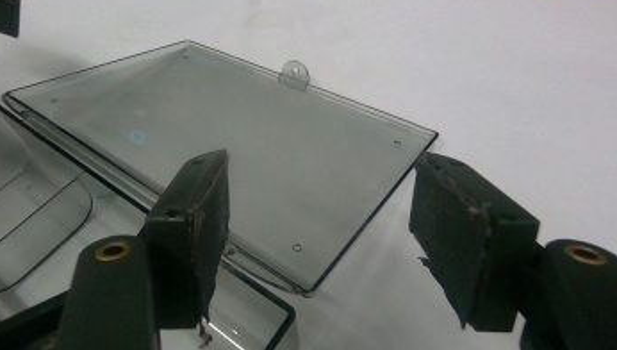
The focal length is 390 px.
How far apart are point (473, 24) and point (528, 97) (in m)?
0.077

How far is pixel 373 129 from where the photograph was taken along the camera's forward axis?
21.3cm

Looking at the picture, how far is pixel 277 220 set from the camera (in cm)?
18.0

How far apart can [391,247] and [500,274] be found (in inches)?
3.82

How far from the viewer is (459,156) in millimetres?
199

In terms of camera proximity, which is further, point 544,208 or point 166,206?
point 544,208

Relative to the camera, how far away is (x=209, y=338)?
0.147 meters

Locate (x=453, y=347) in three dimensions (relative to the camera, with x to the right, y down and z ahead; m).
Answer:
(0.052, 0.062, 0.145)

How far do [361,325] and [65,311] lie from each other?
0.118 m

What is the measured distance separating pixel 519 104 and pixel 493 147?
0.124 ft

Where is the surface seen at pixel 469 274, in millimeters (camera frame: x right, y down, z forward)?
(31, 19, 77)

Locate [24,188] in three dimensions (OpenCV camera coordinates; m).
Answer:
(-0.152, 0.007, 0.196)

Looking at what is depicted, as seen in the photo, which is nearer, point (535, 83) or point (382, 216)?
point (382, 216)

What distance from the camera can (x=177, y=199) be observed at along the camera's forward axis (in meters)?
0.073

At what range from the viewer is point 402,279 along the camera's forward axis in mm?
161

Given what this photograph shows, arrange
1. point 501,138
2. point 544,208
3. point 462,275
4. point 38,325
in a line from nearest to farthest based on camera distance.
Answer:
point 38,325
point 462,275
point 544,208
point 501,138

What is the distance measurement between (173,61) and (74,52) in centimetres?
8.5

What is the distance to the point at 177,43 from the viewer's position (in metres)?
0.274

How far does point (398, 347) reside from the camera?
0.145 m

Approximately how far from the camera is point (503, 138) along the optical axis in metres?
0.204

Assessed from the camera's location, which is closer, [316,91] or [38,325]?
[38,325]

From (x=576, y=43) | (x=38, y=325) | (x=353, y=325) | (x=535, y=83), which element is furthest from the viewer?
(x=576, y=43)

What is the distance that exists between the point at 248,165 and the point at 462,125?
0.379 ft
